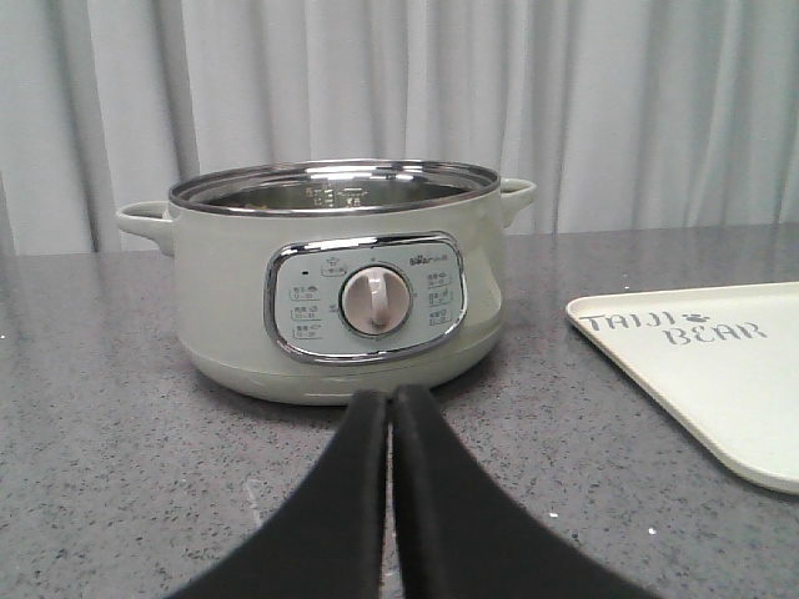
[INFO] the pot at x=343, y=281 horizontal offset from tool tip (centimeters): 1.9 left
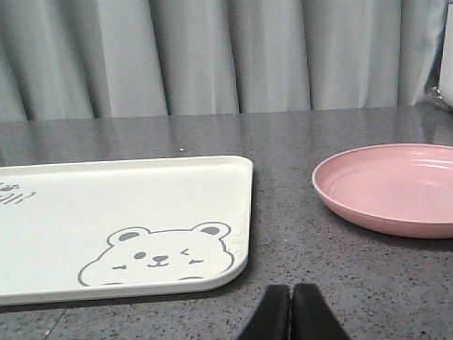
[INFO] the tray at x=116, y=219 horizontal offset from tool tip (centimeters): 16.0 left
